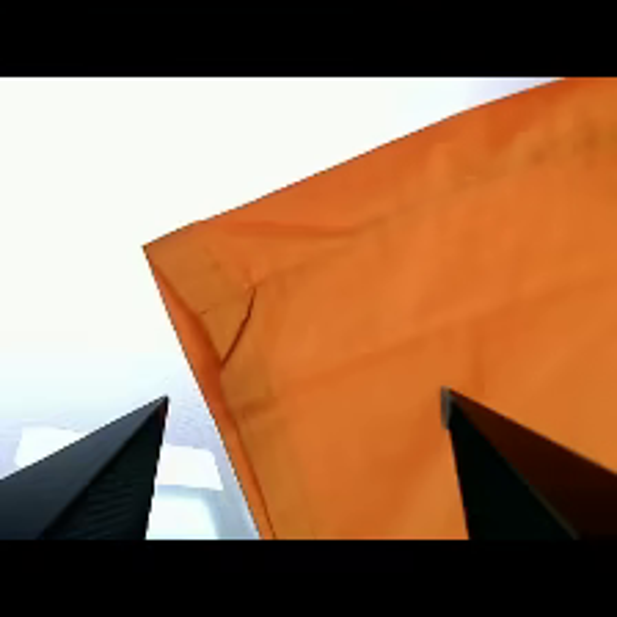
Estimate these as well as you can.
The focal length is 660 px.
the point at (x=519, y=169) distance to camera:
21.7 cm
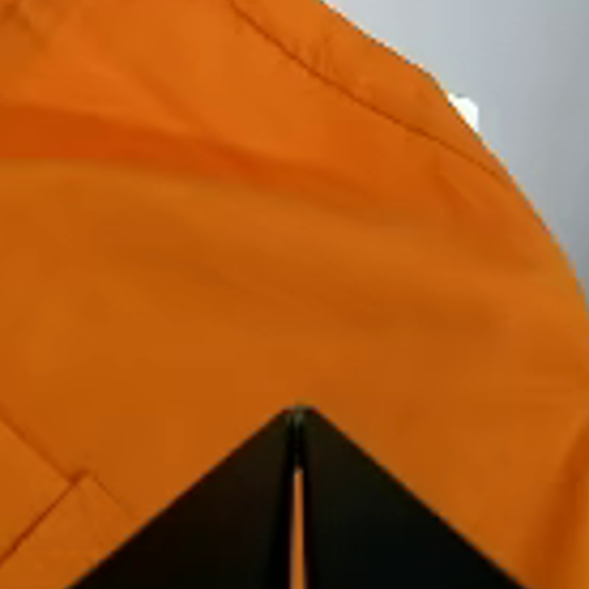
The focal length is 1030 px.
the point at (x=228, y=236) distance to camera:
35.3 cm
